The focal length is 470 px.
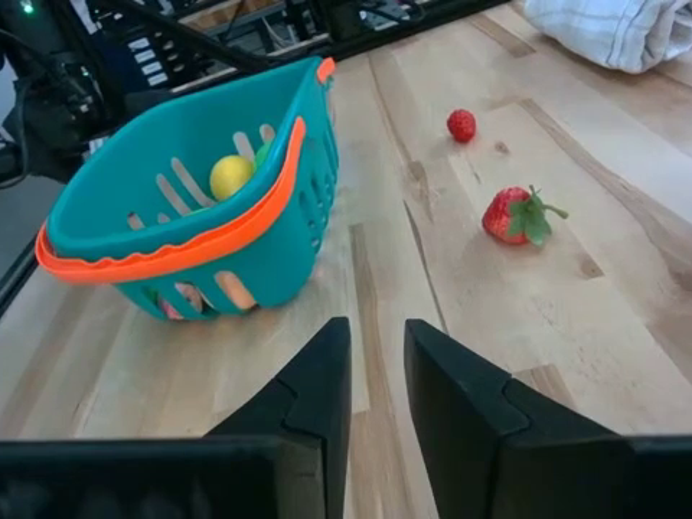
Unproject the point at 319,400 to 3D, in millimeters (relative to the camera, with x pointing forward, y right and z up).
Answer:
(67, -4, -20)

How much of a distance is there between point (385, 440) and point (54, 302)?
0.328 m

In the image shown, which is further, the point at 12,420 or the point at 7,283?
the point at 7,283

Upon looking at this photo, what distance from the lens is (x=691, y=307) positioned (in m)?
0.218

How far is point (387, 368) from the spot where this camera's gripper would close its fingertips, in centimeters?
14.1

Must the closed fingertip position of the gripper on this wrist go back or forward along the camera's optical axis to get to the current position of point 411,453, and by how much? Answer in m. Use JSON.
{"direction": "forward", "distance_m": 0.098}

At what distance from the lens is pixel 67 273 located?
0.247 m

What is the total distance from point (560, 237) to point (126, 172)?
31.1 centimetres

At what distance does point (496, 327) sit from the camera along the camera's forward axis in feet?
0.797

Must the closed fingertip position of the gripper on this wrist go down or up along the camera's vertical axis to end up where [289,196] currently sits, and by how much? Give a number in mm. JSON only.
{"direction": "up", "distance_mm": 53}

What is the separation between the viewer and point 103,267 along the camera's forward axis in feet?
0.790

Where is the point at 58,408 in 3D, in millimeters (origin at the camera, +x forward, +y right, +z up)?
(299, -185, -96)

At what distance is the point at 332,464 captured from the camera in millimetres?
60

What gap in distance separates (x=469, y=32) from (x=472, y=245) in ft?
1.381

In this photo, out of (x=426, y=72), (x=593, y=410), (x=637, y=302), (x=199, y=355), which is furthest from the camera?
(x=426, y=72)

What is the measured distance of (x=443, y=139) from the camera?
1.338 ft

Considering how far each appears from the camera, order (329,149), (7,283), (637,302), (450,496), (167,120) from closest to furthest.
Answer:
(450,496)
(637,302)
(329,149)
(167,120)
(7,283)

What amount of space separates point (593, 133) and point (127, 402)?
369 millimetres

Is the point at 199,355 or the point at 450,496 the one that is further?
the point at 199,355

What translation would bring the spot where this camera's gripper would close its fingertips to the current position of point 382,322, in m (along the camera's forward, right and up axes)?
(0.161, 0.011, -0.018)

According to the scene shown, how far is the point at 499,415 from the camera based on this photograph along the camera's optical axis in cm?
6.4

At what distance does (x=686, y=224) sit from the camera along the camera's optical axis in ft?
0.836

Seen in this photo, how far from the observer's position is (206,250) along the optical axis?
0.766ft

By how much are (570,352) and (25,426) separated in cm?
32.4

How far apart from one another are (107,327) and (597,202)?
1.147 feet

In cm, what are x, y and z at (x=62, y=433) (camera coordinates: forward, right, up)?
(28.1, -17.1, -10.5)

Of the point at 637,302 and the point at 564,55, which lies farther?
the point at 564,55
